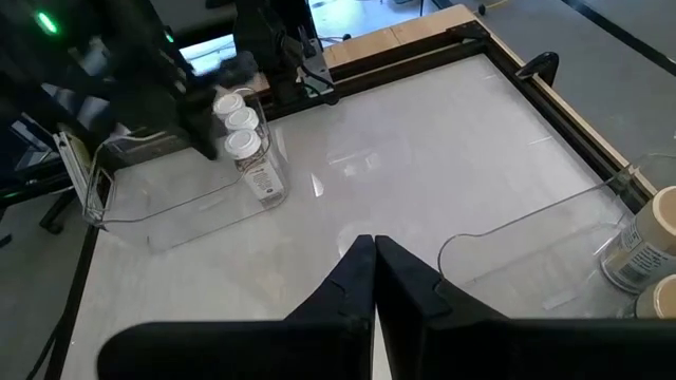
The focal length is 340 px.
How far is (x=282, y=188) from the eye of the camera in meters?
0.507

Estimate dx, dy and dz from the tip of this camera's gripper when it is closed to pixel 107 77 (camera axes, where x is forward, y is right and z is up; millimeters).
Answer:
(181, -213, 116)

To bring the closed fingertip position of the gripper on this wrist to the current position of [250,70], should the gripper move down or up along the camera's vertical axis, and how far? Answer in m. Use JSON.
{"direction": "up", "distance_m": 0.142}

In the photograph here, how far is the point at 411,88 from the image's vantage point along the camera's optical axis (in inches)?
24.15

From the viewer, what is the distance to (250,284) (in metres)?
0.445

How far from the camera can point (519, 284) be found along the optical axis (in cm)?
37.9

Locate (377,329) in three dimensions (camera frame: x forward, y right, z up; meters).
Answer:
(0.379, 0.038, -0.154)

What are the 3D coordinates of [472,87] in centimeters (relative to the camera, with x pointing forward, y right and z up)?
(58.3, 22.1, 17.7)

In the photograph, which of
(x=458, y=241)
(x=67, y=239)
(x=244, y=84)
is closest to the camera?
(x=244, y=84)

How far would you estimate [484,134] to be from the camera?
51.6 cm

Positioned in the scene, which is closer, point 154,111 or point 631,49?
point 154,111

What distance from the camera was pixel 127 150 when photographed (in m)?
0.619

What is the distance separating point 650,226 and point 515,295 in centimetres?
14.0

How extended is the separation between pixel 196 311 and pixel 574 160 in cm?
53.5

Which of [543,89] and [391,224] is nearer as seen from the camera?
[391,224]

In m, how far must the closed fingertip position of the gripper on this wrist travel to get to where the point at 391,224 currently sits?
0.353

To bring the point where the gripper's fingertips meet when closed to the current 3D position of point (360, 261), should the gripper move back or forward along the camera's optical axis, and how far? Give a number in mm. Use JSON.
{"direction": "back", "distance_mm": 25}

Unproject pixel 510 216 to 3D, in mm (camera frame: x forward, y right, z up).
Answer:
(429, 211, -33)

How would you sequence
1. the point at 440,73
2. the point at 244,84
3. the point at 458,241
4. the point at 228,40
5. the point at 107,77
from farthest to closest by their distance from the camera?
the point at 228,40 → the point at 440,73 → the point at 458,241 → the point at 244,84 → the point at 107,77

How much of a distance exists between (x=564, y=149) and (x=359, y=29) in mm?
2329

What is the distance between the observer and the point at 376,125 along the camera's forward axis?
57.4 cm

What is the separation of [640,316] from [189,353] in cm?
33.7

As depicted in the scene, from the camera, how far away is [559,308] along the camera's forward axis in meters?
0.357

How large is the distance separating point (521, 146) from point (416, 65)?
0.837 feet

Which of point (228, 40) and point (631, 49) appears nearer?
point (228, 40)

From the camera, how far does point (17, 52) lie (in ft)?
0.796

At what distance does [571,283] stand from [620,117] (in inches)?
62.51
